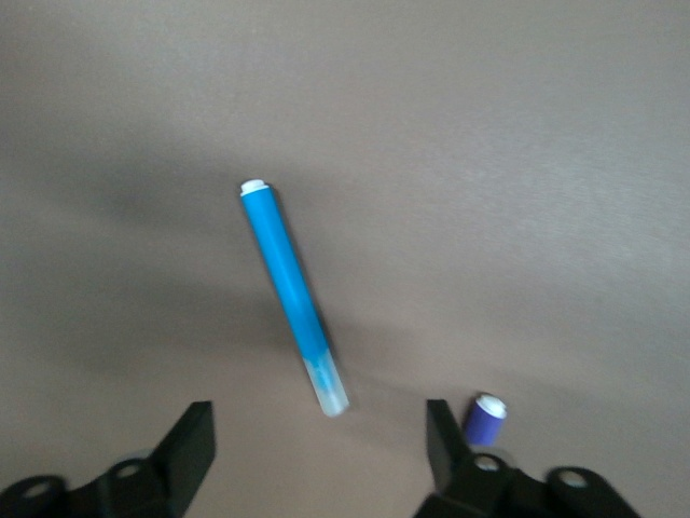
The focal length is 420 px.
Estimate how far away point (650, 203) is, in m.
0.210
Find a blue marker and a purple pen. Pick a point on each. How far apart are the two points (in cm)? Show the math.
Blue marker: at (292, 297), depth ≈ 21.5 cm
Purple pen: at (484, 418), depth ≈ 22.2 cm
Offset across the image ≈ 12.0 cm
Depth offset = 22.2 − 21.5 = 0.7 cm
Total distance = √(offset across the image² + depth offset²) = √(12.0² + 0.7²) = 12.0 cm
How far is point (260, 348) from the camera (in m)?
0.235
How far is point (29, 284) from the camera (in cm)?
23.8
